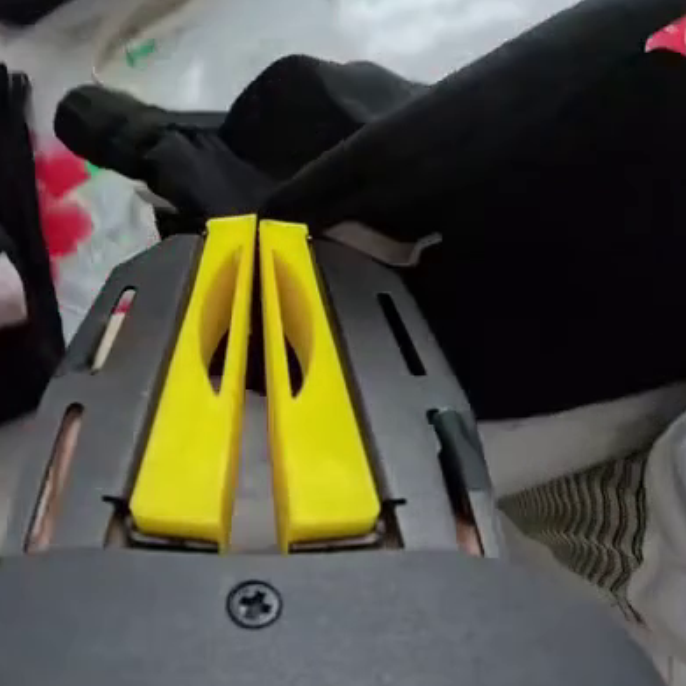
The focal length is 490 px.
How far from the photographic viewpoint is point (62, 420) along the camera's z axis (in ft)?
0.235

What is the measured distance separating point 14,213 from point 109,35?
9.19 inches

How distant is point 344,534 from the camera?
71 millimetres

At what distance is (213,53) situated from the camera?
405mm

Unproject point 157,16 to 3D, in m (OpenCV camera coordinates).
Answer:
(-0.194, -0.341, 0.417)

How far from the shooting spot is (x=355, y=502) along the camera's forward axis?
7.2cm

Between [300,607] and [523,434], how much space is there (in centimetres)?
32.2

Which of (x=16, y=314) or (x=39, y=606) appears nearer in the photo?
(x=39, y=606)

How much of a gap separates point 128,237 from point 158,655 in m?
0.393

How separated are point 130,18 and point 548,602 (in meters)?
0.583

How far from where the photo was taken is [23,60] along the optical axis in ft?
1.384

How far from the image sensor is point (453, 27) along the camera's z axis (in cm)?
39.4

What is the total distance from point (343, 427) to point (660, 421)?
36.2 centimetres

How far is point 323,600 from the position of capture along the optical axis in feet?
0.183

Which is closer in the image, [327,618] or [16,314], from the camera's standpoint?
[327,618]

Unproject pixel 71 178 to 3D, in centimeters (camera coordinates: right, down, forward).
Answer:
(-25.5, -14.6, 39.6)

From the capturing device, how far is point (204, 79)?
1.319ft

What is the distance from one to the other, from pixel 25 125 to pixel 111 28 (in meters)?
0.154

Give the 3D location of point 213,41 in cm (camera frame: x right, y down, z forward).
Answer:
(-12.3, -29.3, 40.8)

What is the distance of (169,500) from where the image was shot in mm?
67
